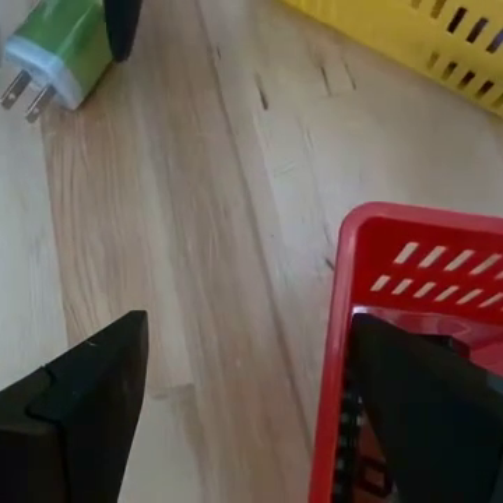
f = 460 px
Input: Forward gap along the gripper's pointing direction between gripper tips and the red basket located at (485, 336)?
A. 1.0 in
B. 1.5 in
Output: B
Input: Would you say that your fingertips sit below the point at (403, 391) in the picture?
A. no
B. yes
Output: A
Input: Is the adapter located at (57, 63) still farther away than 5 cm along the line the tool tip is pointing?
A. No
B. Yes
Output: B
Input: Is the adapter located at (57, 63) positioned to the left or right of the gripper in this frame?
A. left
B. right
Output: A
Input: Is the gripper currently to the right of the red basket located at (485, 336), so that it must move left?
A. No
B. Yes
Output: A
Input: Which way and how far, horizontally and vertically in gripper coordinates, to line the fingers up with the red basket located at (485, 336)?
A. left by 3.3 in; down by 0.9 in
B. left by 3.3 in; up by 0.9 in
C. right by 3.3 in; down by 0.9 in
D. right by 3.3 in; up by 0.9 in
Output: C
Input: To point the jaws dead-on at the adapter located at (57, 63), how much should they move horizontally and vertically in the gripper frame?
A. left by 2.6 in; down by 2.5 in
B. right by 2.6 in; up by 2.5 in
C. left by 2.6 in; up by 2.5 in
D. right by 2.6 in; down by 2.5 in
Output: C
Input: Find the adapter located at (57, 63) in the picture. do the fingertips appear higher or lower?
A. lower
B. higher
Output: A
